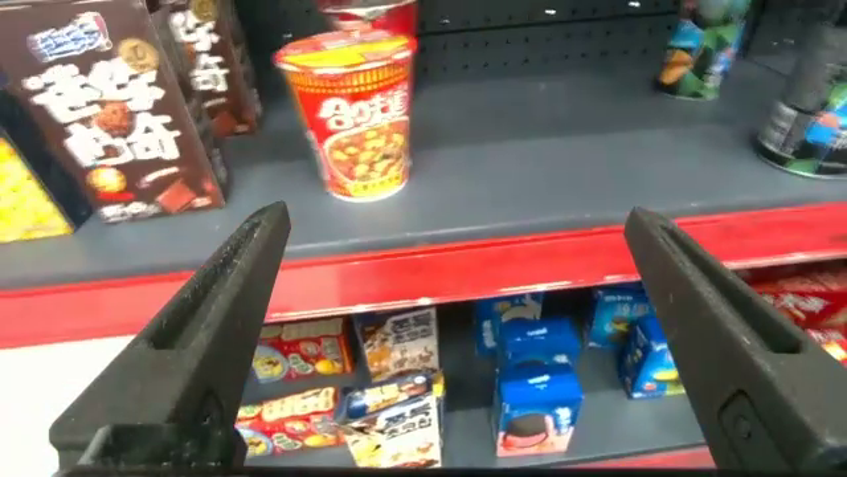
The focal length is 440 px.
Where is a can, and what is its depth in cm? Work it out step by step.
Location: (707, 35)
Edge pixels: (672, 35), (735, 56)
Apparent size = √((735 − 672)² + (56 − 35)²) = 66 px
True size ≈ 6.2 cm
Distance from the camera = focal length × true size / apparent size = 440 × 6.2 / 66 = 41.3 cm
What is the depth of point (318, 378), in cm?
65.3
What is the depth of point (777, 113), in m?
0.346
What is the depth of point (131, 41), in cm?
26.1
